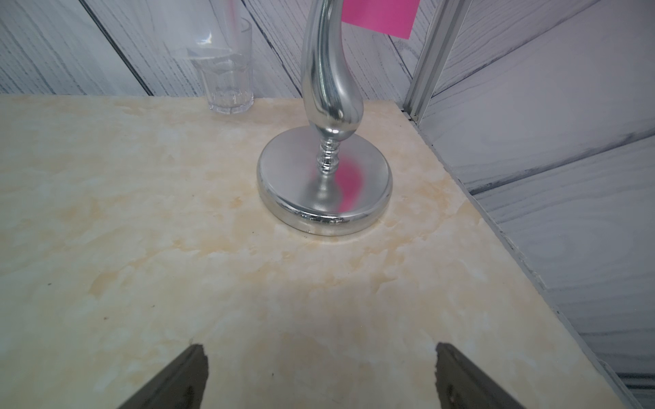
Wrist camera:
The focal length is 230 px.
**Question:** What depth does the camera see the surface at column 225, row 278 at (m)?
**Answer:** 0.176 m

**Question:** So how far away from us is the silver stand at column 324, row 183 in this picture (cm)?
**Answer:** 22.1 cm

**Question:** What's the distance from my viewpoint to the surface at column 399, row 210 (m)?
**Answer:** 0.246 m

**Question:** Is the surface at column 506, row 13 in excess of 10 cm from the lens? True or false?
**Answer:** true

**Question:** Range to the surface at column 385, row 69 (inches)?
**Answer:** 15.6 in

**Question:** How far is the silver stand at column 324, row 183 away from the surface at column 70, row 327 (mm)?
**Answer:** 201 mm

